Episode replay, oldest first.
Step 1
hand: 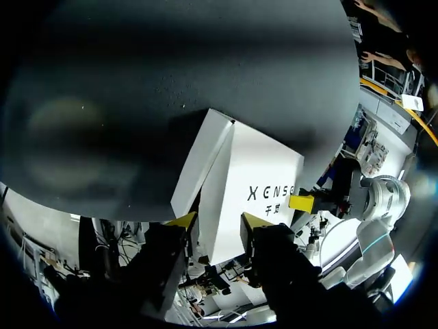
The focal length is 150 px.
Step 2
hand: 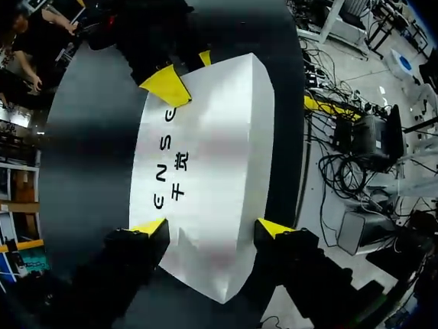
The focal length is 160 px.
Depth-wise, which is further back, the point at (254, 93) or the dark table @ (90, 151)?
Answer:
the dark table @ (90, 151)
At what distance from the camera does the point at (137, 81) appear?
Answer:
approx. 9.8 cm
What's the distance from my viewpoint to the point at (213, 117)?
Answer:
approx. 10.9 cm
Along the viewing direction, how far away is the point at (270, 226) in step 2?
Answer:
approx. 9.2 cm
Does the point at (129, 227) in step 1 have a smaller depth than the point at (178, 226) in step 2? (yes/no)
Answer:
no
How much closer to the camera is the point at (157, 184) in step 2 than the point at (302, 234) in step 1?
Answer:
305.1 cm
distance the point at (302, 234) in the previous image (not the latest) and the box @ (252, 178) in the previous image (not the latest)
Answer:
approx. 430.4 cm
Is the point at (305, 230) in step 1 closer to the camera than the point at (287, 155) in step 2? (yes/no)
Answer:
no
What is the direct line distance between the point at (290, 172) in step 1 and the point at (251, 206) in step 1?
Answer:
approx. 9.8 cm
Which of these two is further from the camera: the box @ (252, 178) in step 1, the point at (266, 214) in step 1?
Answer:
the point at (266, 214) in step 1
